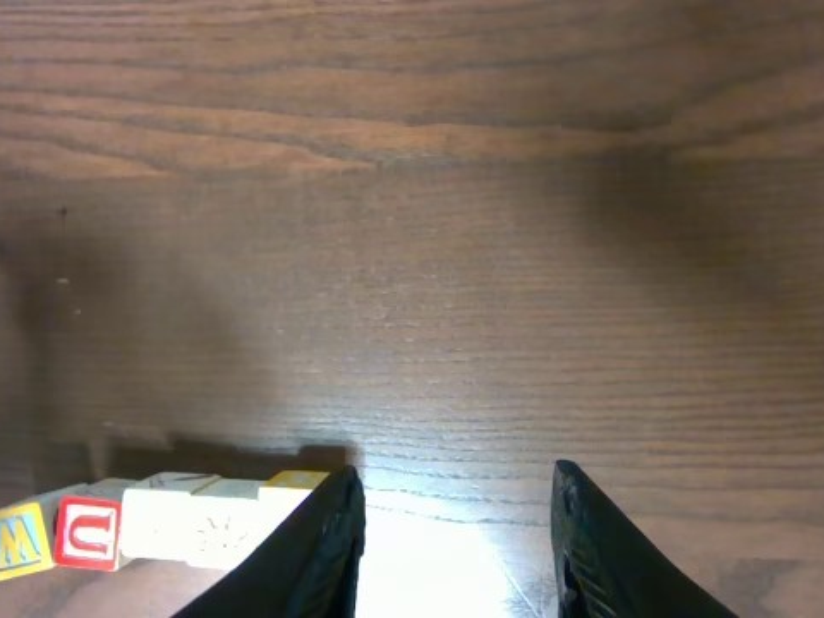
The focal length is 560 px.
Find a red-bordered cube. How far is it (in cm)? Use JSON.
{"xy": [86, 529], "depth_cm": 23.9}
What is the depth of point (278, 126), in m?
0.274
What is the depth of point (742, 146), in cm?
25.3
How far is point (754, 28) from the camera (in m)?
0.255
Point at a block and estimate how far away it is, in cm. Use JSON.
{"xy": [18, 526], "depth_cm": 24.2}
